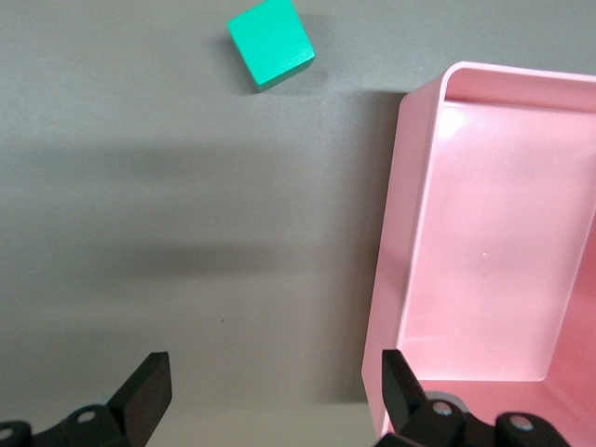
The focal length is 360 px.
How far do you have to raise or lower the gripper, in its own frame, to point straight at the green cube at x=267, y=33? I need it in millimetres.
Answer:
185 up
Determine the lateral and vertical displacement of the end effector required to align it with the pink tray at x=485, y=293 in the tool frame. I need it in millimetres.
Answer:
211 to the right, 39 down
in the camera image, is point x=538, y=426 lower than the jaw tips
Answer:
Yep
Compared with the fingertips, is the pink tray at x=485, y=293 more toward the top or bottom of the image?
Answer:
Top
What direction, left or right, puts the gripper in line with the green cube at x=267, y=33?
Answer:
left
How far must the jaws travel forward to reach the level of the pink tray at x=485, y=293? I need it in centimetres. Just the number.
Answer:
21.4
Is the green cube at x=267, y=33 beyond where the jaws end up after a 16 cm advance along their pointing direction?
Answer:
Nope
